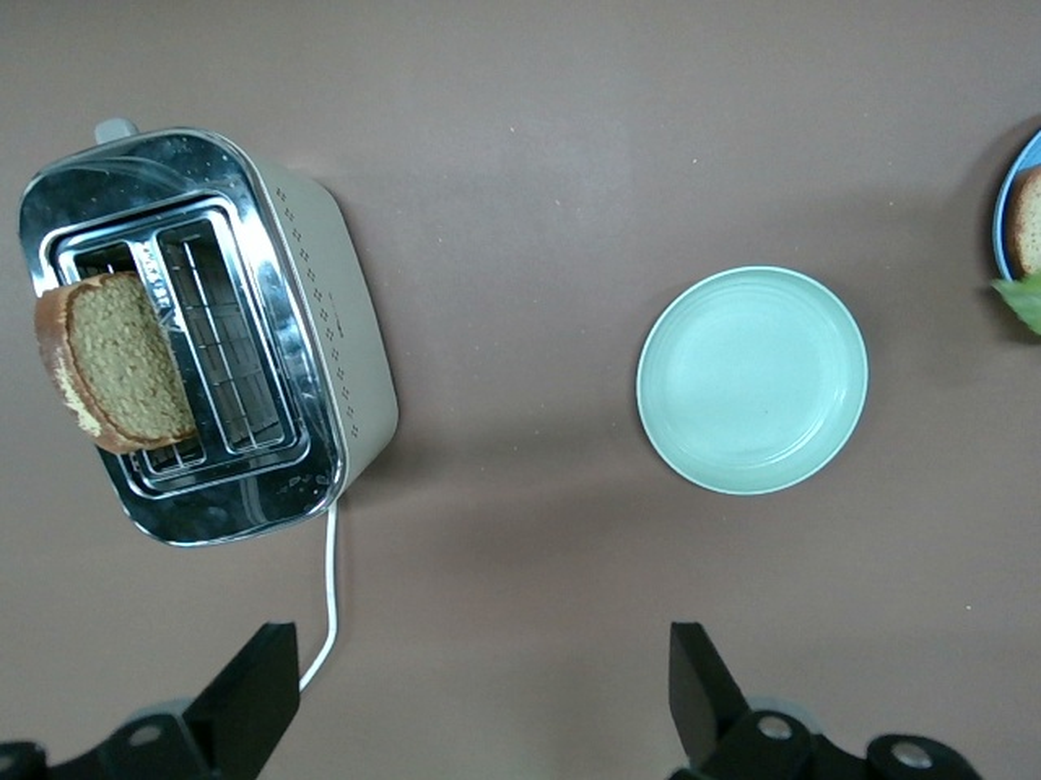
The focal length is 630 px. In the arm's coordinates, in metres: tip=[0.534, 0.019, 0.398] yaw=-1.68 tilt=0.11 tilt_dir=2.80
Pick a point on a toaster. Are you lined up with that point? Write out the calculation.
Toaster: at (236, 244)
Where the gripper would land: (525, 376)
Gap right in the image: about -0.161 m
Gap up in the image: about 0.112 m
Image right, in the arm's axes = (cos(yaw), sin(yaw)) = (cos(-1.68), sin(-1.68)) = (-0.109, -0.994)
Image up, in the arm's axes = (-sin(yaw), cos(yaw)) = (0.994, -0.109)
Move = gap right * image right + gap up * image up = -0.161 * (-0.109, -0.994) + 0.112 * (0.994, -0.109) = (0.129, 0.148) m
Target = tip + move = (0.534, 0.019) + (0.129, 0.148) = (0.663, 0.167) m
Distance to move = sqrt(0.129^2 + 0.148^2) = 0.196 m
Lined up (within 0.02 m)? 0.196 >= 0.02, so no
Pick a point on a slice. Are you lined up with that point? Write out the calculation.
Slice: at (106, 356)
Where the gripper would land: (525, 376)
Gap right in the image: about -0.231 m
Gap up in the image: about 0.051 m
Image right, in the arm's axes = (cos(yaw), sin(yaw)) = (cos(-1.68), sin(-1.68)) = (-0.109, -0.994)
Image up, in the arm's axes = (-sin(yaw), cos(yaw)) = (0.994, -0.109)
Move = gap right * image right + gap up * image up = -0.231 * (-0.109, -0.994) + 0.051 * (0.994, -0.109) = (0.076, 0.224) m
Target = tip + move = (0.534, 0.019) + (0.076, 0.224) = (0.610, 0.243) m
Distance to move = sqrt(0.076^2 + 0.224^2) = 0.237 m
Lined up (within 0.02 m)? 0.237 >= 0.02, so no
